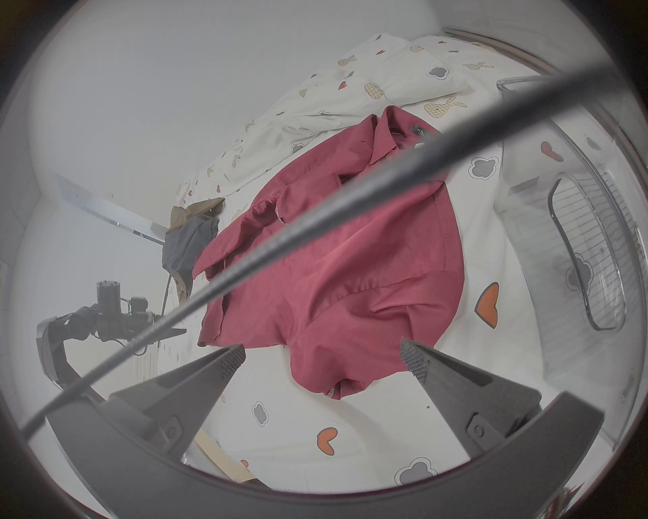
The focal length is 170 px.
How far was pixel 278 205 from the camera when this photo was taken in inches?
10.93

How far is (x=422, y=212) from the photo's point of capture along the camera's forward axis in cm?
19.7

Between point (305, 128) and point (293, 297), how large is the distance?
448 mm

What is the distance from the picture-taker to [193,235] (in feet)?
1.83

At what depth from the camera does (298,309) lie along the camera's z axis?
0.18 meters

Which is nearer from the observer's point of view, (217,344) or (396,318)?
(396,318)

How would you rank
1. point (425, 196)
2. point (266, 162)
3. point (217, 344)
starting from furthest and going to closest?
1. point (266, 162)
2. point (217, 344)
3. point (425, 196)

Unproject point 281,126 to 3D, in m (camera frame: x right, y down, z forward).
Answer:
(-0.120, -0.386, 0.424)

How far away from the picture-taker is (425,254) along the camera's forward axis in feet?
0.58

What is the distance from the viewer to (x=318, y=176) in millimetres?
263

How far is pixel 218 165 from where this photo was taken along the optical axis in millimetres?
787

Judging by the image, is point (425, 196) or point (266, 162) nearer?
point (425, 196)

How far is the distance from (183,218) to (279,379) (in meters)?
0.69

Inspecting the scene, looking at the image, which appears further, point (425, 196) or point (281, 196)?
point (281, 196)

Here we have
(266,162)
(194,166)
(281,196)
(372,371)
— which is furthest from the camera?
(194,166)

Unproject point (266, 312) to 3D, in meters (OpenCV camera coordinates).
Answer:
(-0.079, 0.071, 0.229)

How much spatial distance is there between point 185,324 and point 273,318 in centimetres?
59.9

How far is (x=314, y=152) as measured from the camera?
33.0 centimetres

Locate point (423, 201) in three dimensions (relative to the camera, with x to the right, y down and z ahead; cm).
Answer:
(12.7, -7.4, 19.7)

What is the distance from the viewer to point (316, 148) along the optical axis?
0.33 m

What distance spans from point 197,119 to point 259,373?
1327mm

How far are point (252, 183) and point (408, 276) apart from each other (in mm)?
610

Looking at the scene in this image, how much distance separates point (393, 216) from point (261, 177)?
0.53 metres
